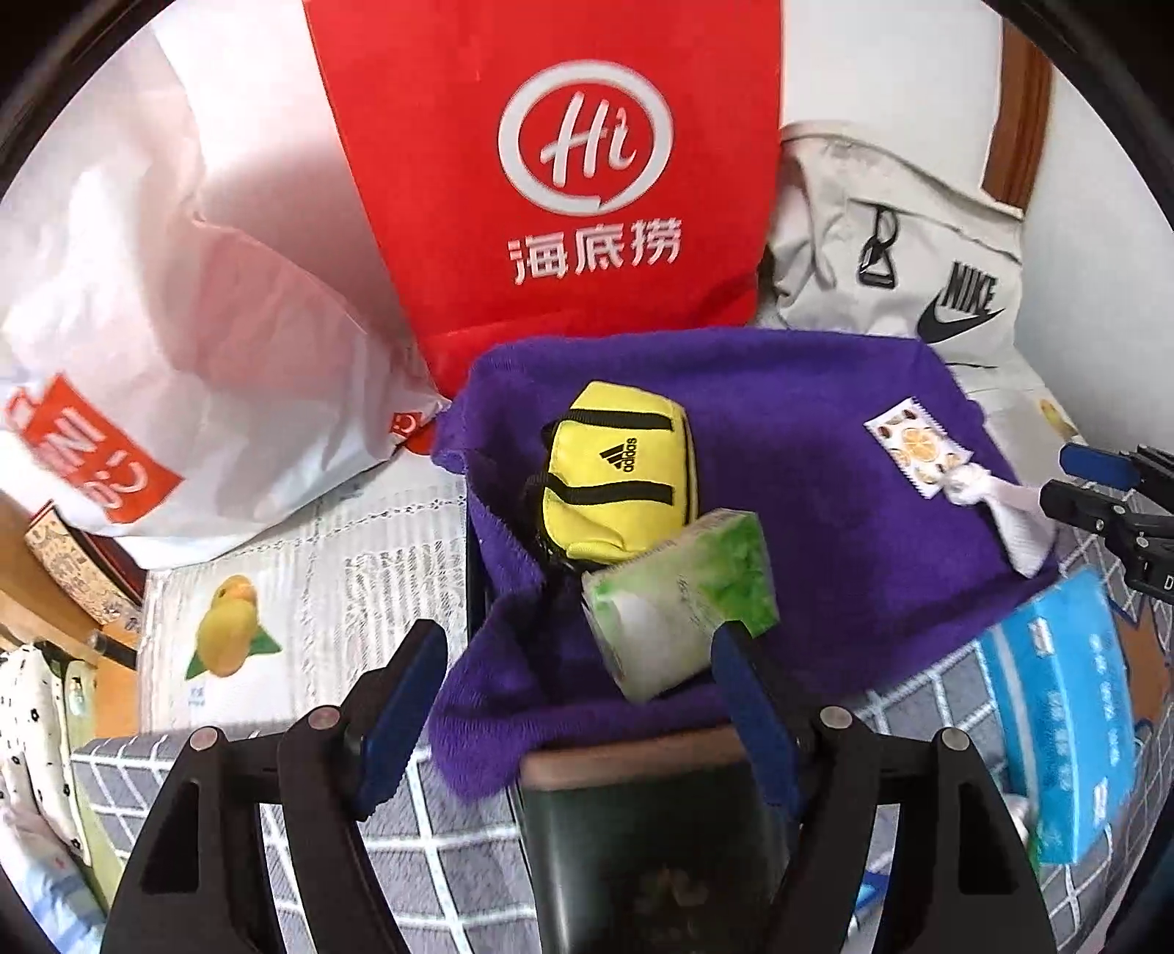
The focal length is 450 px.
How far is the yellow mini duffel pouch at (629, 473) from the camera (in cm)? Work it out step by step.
Physical span ≈ 7.0 cm
Opposite edges: (544, 473), (695, 473)
Span in the image = 695 - 544 = 151 px
Distance from the camera = focal length × physical span / span in the image = 450 × 7.0 / 151 = 20.9 cm
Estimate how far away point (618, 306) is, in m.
0.251
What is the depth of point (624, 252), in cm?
22.1
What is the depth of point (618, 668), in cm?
15.3
